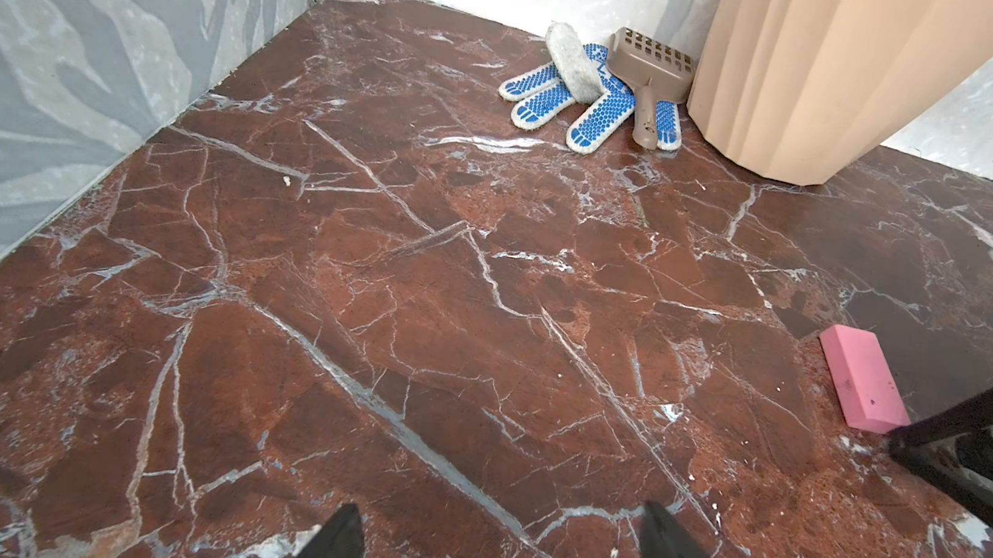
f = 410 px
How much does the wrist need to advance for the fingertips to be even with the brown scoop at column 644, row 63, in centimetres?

about 37.5 cm

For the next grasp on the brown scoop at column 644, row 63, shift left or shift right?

right

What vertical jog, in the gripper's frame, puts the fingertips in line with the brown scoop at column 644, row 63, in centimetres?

up by 9.7 cm

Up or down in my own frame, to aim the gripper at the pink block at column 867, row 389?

down

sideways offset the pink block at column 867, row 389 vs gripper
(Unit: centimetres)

right by 22.4 cm

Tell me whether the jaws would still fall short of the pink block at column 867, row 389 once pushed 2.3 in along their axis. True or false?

true

